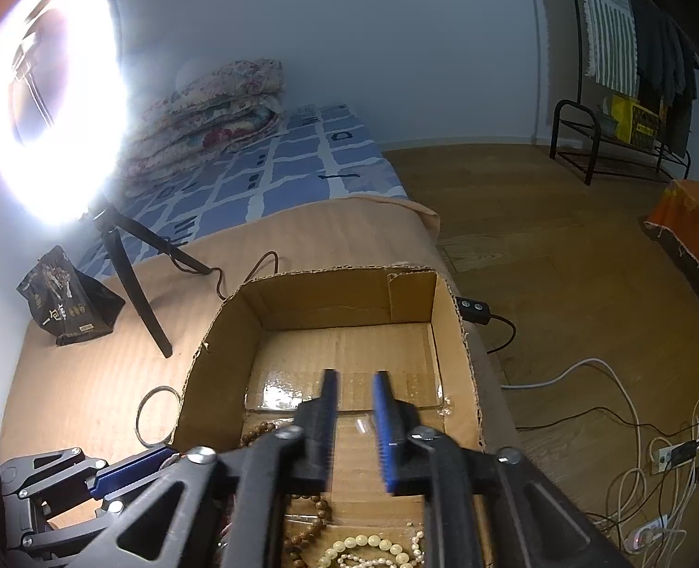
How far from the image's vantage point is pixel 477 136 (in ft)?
4.540

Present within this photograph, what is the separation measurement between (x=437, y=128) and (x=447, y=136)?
8.3 cm

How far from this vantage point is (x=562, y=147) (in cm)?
130.0

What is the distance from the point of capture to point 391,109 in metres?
1.270

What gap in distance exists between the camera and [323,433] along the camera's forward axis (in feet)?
0.253

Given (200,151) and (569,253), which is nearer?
(569,253)

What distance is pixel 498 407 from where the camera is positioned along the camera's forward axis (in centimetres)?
18.8

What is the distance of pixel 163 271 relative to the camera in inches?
15.62

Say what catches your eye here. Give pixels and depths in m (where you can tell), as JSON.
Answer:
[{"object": "ring light", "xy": [56, 97]}, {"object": "box", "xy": [348, 301], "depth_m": 0.230}, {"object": "power strip", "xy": [660, 460]}, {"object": "dark pouch", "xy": [68, 298]}, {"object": "bangle", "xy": [156, 414]}]

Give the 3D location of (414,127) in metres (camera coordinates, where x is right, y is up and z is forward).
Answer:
(0.348, 0.852, 1.350)

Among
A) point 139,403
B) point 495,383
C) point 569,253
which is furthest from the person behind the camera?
point 569,253

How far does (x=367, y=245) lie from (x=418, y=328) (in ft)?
0.457

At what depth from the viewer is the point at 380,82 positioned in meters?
1.164

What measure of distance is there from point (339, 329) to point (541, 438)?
18.72 inches

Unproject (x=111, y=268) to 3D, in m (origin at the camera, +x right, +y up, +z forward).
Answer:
(-0.548, 0.048, 0.489)

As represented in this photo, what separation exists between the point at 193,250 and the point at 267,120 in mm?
656

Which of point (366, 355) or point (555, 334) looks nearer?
point (366, 355)

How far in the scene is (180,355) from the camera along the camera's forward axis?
271 millimetres
